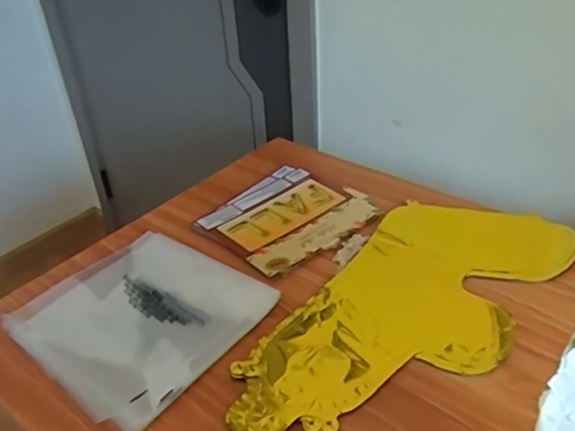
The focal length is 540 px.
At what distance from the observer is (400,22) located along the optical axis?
103.0 cm

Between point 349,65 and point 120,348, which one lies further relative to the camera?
point 349,65

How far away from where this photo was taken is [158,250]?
0.648 m

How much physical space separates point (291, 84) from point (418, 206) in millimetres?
459

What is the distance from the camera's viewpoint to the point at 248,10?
1.006 m

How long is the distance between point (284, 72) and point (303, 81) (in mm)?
94

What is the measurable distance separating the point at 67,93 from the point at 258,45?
63.8 centimetres

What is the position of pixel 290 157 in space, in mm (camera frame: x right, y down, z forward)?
(4, -90, 834)

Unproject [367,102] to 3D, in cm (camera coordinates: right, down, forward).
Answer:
(16.1, -22.9, 109.7)

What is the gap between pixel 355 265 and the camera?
0.628 metres

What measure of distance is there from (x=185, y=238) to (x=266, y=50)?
50.8cm

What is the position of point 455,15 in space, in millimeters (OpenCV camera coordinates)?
(325, -387, 1047)

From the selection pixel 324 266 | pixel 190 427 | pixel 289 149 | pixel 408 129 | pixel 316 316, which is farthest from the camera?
pixel 408 129

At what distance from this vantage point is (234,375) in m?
0.508

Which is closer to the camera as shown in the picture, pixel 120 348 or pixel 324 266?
pixel 120 348

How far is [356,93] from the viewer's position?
1072 mm

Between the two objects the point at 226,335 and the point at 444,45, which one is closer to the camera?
the point at 226,335

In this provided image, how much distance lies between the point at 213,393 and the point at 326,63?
682 millimetres

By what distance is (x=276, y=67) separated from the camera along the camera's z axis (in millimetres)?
1104

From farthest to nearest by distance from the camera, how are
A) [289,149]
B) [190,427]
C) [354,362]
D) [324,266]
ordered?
[289,149], [324,266], [354,362], [190,427]

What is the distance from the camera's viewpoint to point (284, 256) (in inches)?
25.26

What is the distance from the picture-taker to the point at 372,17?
1.001 metres

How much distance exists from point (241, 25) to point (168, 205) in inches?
17.71
